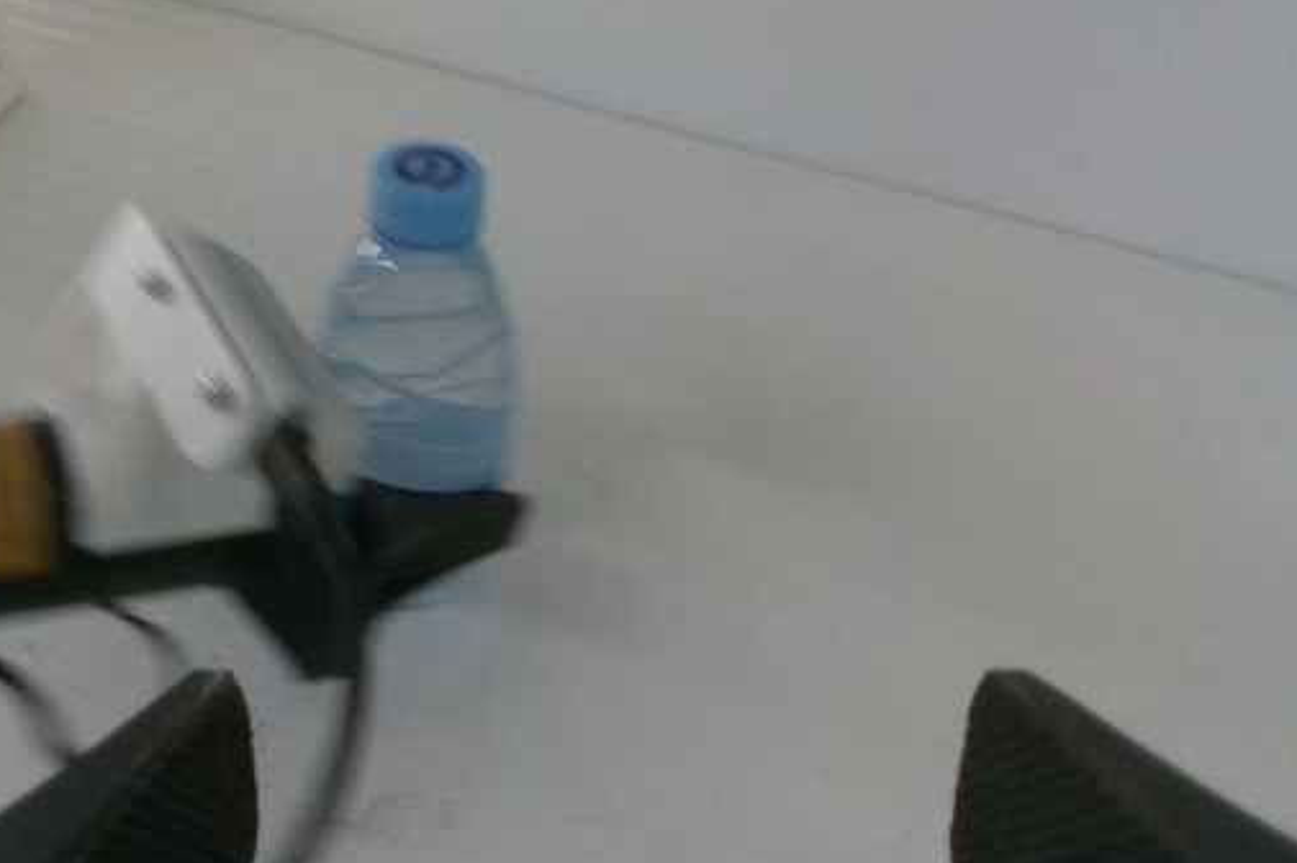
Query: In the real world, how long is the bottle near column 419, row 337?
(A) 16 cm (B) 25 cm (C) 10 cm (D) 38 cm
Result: (C) 10 cm
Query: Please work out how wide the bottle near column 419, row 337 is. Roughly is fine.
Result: 5 cm
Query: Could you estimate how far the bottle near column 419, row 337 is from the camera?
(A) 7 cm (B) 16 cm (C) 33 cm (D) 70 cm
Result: (C) 33 cm
